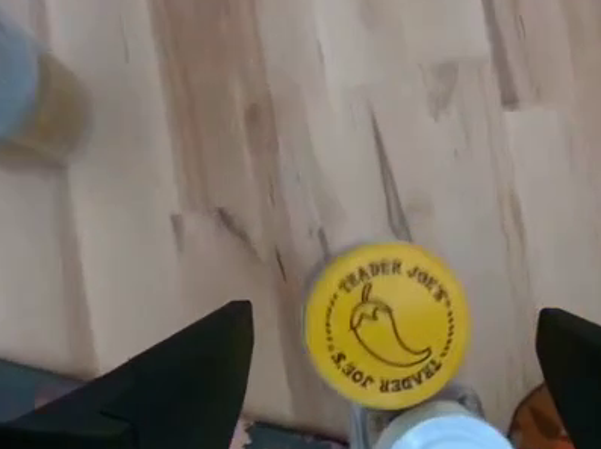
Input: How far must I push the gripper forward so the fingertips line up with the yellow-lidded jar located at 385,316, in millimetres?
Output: 27 mm
